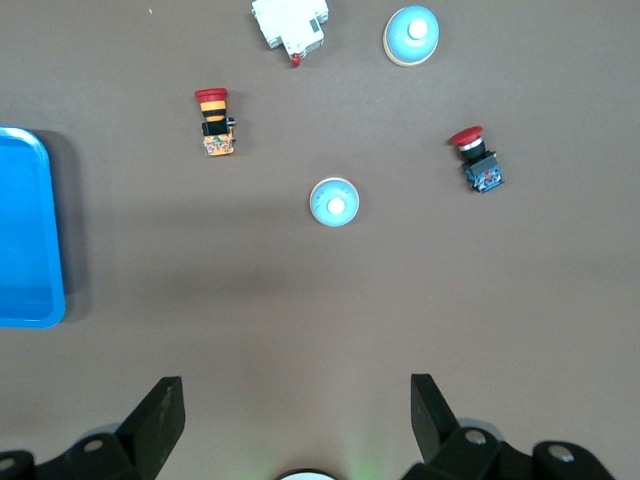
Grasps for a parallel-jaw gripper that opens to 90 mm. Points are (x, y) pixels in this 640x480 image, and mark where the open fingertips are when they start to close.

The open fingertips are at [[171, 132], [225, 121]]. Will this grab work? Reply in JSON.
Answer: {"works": false, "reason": "finger_hits_object"}

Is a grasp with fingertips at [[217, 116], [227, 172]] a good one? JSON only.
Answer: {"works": false, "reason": "finger_hits_object"}

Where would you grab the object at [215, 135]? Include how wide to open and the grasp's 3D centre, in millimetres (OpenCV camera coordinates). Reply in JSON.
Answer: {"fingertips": [[197, 126], [244, 120]], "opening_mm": 59, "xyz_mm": [-126, -147, 478]}

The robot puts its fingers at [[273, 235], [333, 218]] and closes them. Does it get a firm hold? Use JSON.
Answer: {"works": false, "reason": "finger_hits_object"}

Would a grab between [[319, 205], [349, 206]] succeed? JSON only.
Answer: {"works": false, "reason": "too_narrow"}

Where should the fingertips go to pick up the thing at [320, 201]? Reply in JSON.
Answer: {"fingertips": [[303, 208], [364, 192]]}

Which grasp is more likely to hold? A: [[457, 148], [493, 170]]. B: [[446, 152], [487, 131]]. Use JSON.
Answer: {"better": "B", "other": "too_narrow"}

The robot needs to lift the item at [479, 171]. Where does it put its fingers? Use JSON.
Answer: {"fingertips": [[454, 170], [496, 149]]}

